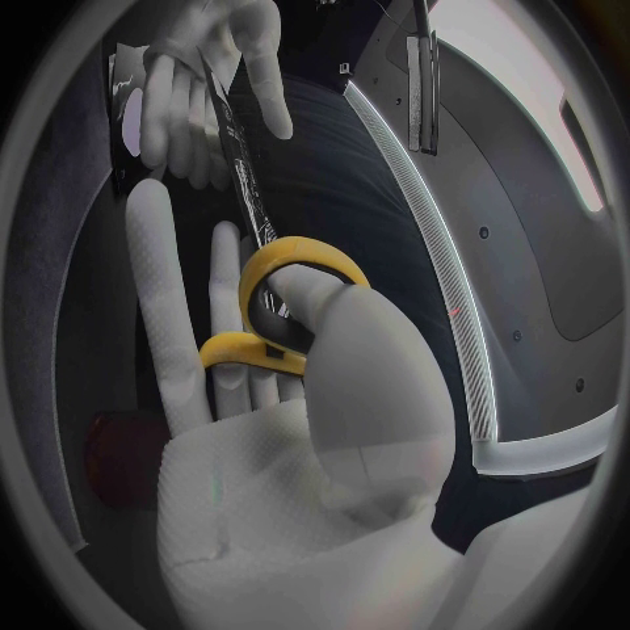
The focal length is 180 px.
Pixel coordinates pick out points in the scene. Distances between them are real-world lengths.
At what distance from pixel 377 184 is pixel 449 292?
90.6 cm

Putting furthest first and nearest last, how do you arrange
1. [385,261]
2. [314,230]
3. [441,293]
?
[441,293]
[385,261]
[314,230]

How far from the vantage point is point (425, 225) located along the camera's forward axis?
124.0 centimetres

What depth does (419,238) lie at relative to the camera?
1.302 meters

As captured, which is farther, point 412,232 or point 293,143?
point 412,232

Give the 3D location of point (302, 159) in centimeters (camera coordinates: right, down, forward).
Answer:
(-5.0, -78.3, 95.3)

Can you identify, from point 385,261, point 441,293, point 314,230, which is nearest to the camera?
point 314,230

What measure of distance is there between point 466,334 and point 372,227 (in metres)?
0.948

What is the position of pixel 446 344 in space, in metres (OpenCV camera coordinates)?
(1.062, 0.189, 1.128)

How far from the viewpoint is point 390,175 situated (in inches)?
54.69

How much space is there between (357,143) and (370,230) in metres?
0.868

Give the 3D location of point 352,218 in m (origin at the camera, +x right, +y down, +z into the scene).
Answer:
(0.258, -0.470, 1.006)

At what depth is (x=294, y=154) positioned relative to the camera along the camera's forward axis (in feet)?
3.081

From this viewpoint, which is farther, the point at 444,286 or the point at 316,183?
the point at 444,286

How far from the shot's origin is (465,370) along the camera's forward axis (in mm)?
977

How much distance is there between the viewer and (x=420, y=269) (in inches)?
46.90

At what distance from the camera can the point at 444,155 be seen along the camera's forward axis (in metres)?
0.916

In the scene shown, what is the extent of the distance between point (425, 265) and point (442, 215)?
0.356m

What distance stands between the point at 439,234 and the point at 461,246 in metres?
0.213

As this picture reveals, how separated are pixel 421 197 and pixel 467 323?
0.905 meters

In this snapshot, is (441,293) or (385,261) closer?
(385,261)

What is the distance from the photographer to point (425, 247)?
130.7 cm

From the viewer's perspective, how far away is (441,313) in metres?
1.183
